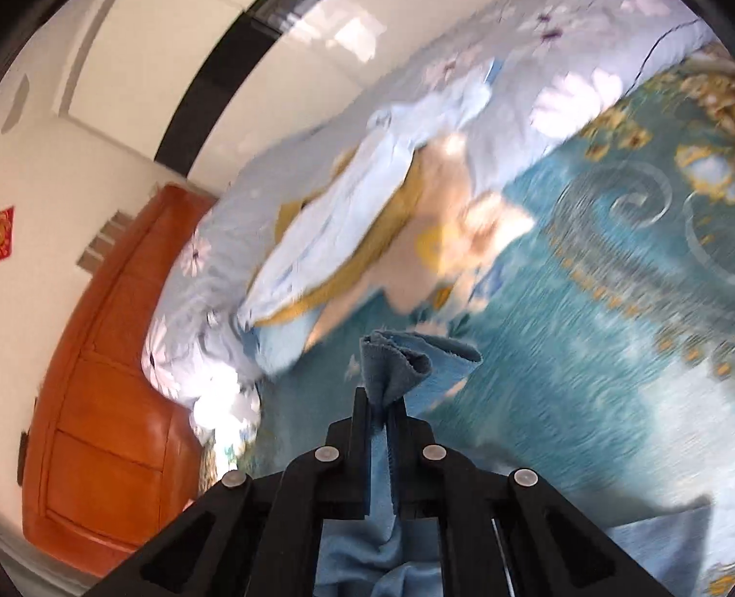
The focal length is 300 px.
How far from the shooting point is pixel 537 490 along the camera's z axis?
54 millimetres

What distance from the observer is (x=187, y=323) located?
654mm

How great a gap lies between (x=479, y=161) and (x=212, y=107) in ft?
5.391

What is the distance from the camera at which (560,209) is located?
24.5 cm

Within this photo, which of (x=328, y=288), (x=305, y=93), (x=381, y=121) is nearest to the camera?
(x=328, y=288)

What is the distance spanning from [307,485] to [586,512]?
198 mm

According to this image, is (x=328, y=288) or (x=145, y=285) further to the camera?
(x=145, y=285)

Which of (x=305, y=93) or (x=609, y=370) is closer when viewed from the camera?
(x=609, y=370)

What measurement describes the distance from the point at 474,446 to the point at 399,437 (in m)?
0.174

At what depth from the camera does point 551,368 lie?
197 millimetres

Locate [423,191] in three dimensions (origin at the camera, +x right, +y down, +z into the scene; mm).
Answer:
(67, -130, 337)

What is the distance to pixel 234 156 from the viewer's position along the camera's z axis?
1.485 m

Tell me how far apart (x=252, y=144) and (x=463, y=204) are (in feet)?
5.207

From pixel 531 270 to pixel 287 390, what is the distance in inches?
17.26

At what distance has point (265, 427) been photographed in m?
0.511

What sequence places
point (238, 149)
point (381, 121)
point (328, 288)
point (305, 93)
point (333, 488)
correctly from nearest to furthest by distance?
point (333, 488)
point (328, 288)
point (381, 121)
point (305, 93)
point (238, 149)

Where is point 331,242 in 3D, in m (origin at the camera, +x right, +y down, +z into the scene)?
(-0.051, -0.080, 0.418)

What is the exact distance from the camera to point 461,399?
0.250 m

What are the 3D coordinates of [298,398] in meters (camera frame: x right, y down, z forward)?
(-0.116, 0.164, 0.464)

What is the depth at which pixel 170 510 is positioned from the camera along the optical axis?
57.0cm

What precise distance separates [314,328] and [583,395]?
0.368m

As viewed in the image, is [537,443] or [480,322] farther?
[480,322]

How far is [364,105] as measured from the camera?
93.5 centimetres
